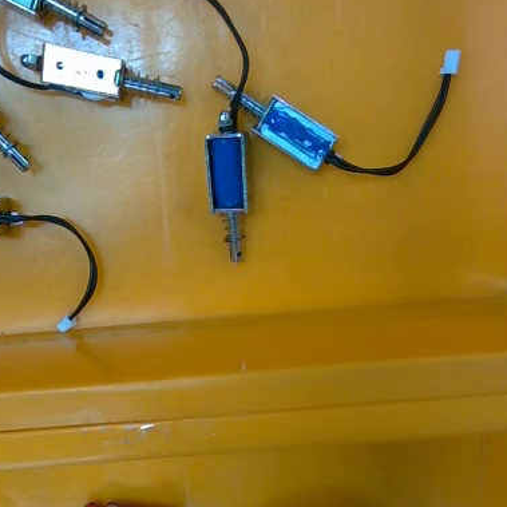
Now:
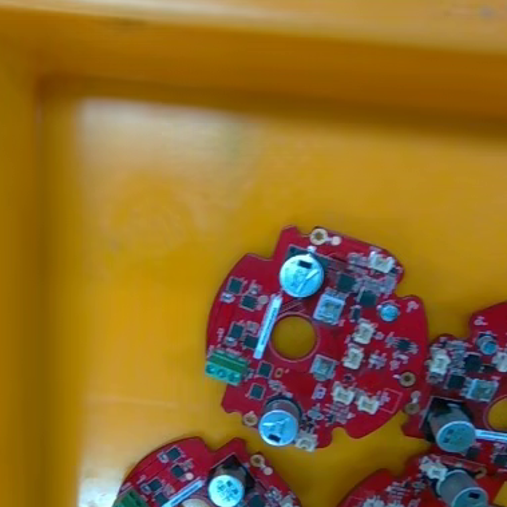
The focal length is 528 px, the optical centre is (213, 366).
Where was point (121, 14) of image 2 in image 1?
out of view
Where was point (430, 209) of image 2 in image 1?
[195, 472]
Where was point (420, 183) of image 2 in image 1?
[182, 457]
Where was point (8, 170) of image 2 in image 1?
out of view
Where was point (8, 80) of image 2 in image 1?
out of view
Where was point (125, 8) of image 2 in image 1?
out of view
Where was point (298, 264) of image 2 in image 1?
out of view
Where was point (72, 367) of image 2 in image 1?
out of view
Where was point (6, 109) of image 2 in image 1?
out of view
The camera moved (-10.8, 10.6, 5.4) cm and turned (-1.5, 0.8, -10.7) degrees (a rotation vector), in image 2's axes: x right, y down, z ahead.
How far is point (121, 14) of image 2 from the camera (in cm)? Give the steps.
Same point in image 1: out of view, so can't triangulate
Estimated depth ~ 13.9 cm
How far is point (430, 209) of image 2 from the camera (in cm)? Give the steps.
Same point in image 1: (195, 472)
Lens distortion: small
Corrected for the turn = (195, 472) rotated by (1.5, -0.8, 10.7) degrees = (170, 452)
Disparity in x = 170 - 430 = -260 px
Pixels from centre = 170 - 213 = -43 px
Depth = (focal length * move right - pixels from centre * move ahead) / disparity = (528 * (-10.8) - (-43) * 5.4) / (-260) = (-5702.4 - (-232.2)) / (-260) = -5470.2 / (-260) = 21.0 cm
